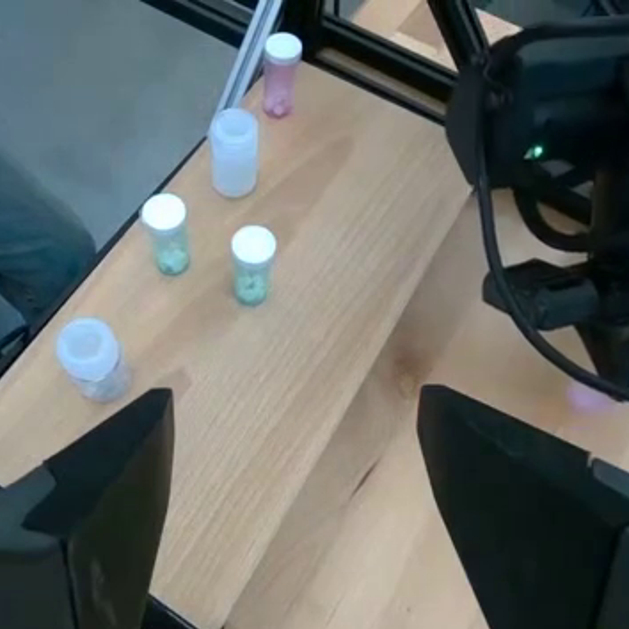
From the camera's angle, does the pinkish bottle @ (x=281, y=47) head right if it's pushed away from the small medicine bottle @ (x=164, y=210)?
Answer: yes
If the small medicine bottle @ (x=164, y=210) is towed to the left on screen, is it being pulled toward the pinkish bottle @ (x=281, y=47)?
Answer: no
